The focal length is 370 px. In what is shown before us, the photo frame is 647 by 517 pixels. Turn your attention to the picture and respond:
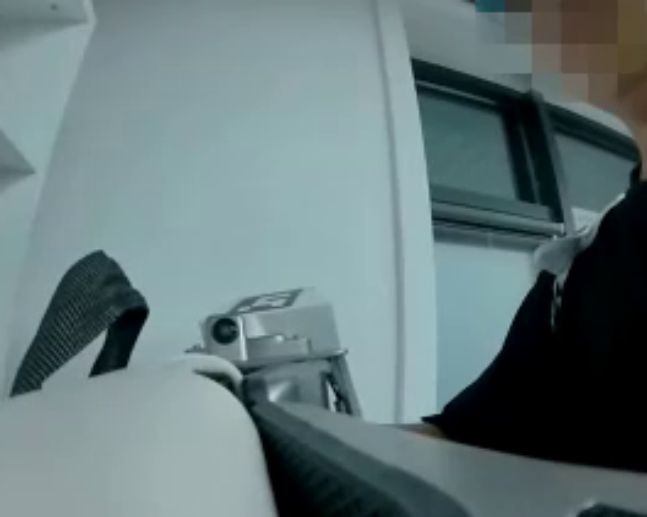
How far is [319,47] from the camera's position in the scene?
1.045 metres

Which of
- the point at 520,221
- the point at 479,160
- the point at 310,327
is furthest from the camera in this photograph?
the point at 479,160

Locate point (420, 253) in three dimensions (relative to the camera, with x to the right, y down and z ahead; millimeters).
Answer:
(251, -11, 975)

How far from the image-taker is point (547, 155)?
1.677m

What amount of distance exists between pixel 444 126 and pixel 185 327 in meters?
1.445

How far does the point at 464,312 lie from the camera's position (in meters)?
1.401

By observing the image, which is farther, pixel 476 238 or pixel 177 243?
pixel 476 238

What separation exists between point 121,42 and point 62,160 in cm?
40.5

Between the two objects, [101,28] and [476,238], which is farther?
[476,238]

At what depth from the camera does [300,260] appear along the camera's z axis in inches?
34.23

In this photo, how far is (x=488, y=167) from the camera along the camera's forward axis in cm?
168.7

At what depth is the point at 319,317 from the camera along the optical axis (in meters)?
0.235

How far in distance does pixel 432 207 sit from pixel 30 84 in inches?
48.28

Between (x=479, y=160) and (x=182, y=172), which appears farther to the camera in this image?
(x=479, y=160)

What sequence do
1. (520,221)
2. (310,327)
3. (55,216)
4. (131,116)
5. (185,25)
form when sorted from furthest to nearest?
(520,221), (185,25), (131,116), (55,216), (310,327)

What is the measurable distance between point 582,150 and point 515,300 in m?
1.163

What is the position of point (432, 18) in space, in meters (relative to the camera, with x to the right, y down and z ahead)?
(0.474, -0.943, 1.328)

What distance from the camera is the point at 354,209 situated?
949 millimetres

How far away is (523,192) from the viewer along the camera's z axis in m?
1.757

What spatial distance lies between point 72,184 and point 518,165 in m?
1.908

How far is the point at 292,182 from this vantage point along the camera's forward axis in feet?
2.974

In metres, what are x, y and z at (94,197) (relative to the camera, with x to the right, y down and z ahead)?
(-0.521, -0.137, 0.733)

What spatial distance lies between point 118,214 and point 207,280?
0.256 meters
